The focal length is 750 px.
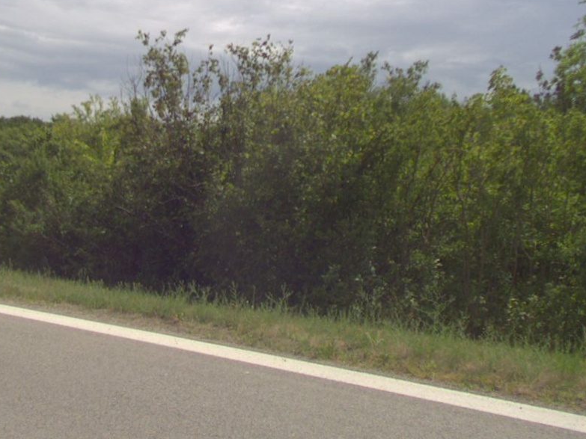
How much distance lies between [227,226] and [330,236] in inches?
76.0

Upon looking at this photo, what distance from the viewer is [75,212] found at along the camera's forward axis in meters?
15.7

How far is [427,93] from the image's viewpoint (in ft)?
41.3

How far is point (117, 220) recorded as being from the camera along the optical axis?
49.2ft

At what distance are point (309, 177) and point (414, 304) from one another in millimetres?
3244

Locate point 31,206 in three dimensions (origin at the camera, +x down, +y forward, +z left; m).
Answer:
(-0.25, 15.84, 5.77)

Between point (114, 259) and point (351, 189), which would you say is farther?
point (114, 259)

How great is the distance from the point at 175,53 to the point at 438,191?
223 inches

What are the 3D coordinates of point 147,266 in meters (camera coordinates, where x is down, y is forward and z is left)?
(0.88, 14.00, 2.77)

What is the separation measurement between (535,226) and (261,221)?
4.07 m

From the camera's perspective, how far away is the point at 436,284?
1204cm

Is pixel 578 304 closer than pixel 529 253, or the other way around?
pixel 578 304

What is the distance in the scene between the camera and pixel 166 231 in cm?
1303

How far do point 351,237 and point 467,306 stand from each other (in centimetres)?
196

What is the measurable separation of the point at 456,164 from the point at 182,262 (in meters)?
5.05

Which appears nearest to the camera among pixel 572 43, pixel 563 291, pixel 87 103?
pixel 563 291

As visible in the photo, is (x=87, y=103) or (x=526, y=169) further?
(x=87, y=103)

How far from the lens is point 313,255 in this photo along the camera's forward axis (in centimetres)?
1235

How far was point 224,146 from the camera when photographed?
14.6 m

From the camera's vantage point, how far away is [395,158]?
39.6ft

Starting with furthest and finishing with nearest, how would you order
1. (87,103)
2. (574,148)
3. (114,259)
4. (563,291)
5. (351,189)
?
(87,103)
(114,259)
(351,189)
(574,148)
(563,291)

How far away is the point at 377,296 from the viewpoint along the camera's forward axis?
12.7m

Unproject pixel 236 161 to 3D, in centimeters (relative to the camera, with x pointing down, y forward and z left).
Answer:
(-104, 1377, 106)
